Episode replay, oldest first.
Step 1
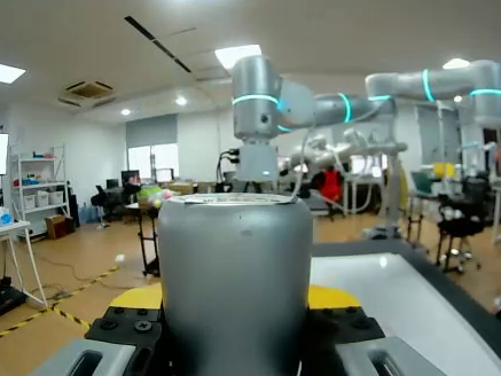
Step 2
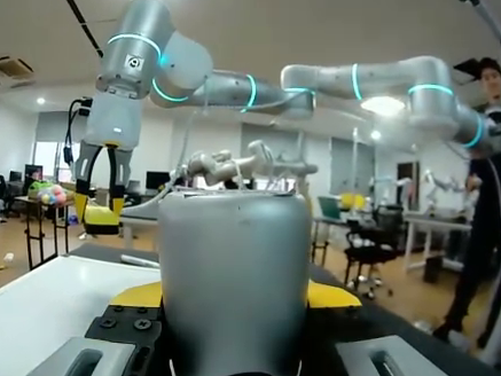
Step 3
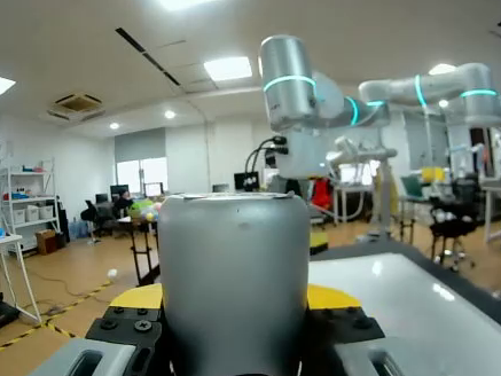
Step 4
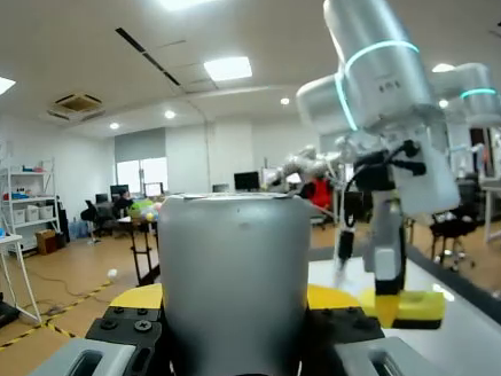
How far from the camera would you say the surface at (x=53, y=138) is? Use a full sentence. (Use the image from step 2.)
The surface at (x=53, y=138) lies at roughly 3.87 m from the camera.
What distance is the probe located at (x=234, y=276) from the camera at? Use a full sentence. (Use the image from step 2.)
Along the camera's viewing axis, the probe located at (x=234, y=276) is 0.07 m out.
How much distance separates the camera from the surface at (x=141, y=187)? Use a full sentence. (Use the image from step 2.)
The distance between the lens and the surface at (x=141, y=187) is 4.23 m.
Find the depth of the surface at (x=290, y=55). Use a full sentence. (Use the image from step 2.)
The surface at (x=290, y=55) lies at roughly 2.69 m from the camera.
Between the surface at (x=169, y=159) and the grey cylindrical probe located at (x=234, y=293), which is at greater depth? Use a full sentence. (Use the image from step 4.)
Given the surface at (x=169, y=159) and the grey cylindrical probe located at (x=234, y=293), the farther one from the lens is the surface at (x=169, y=159).
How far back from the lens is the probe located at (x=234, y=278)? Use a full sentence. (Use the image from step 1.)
From the look of it, the probe located at (x=234, y=278) is 0.06 m from the camera.
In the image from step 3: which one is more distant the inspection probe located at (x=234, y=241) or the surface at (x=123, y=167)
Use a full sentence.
Between the inspection probe located at (x=234, y=241) and the surface at (x=123, y=167), the more distant from the lens is the surface at (x=123, y=167).
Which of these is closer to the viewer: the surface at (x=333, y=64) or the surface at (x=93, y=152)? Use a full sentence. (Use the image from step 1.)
Looking at the surface at (x=333, y=64) and the surface at (x=93, y=152), what sits nearer the lens is the surface at (x=333, y=64).
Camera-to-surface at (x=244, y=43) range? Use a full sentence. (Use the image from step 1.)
From where the picture was taken, the surface at (x=244, y=43) is about 2.69 m away.
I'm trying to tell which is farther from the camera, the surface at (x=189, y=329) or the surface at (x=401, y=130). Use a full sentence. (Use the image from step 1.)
Between the surface at (x=189, y=329) and the surface at (x=401, y=130), the greater distance from the camera belongs to the surface at (x=401, y=130).
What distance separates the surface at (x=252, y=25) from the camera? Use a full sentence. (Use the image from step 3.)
In camera coordinates, the surface at (x=252, y=25) has a depth of 2.17 m.
